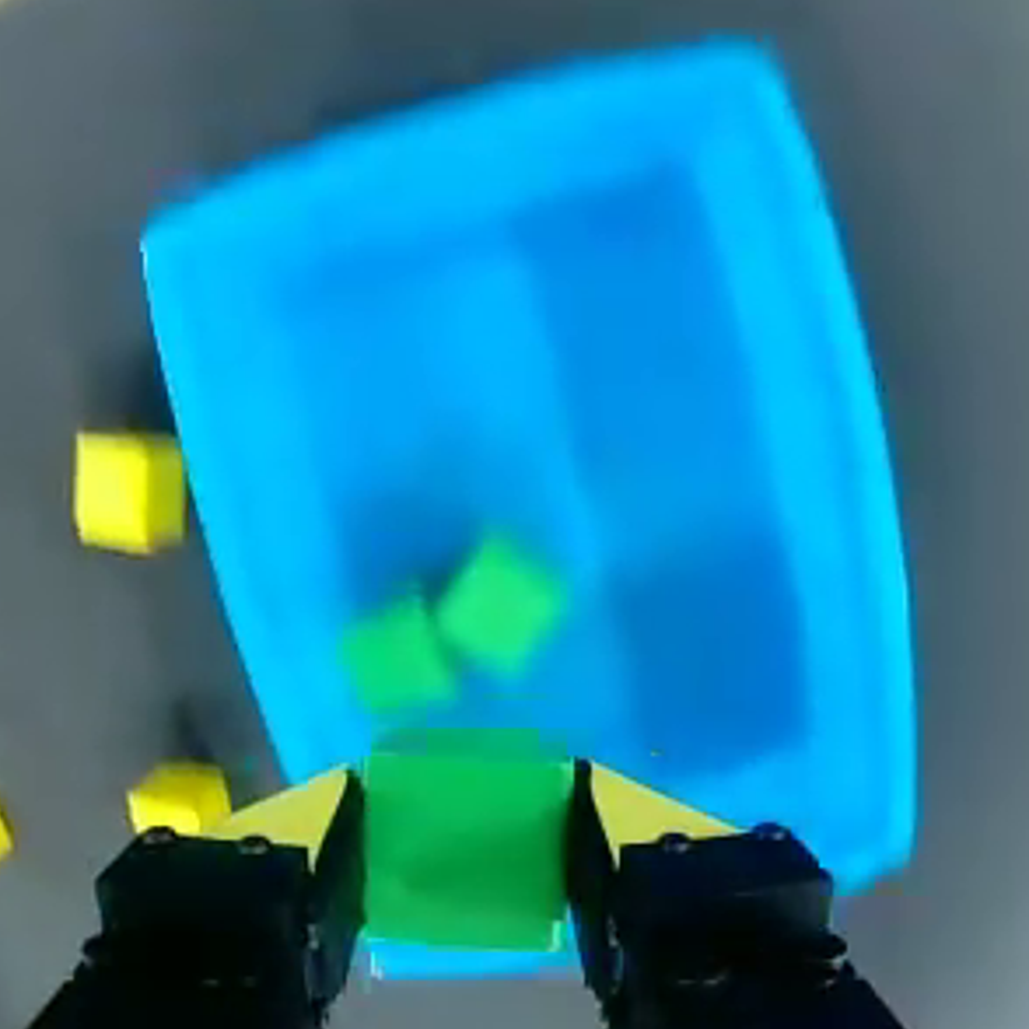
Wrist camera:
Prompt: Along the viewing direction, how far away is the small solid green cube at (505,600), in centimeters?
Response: 21.1 cm.

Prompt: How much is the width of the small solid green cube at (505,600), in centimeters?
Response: 3.1 cm.

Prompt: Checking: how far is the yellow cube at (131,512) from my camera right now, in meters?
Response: 0.225 m.

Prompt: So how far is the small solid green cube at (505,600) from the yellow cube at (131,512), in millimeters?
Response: 127 mm.

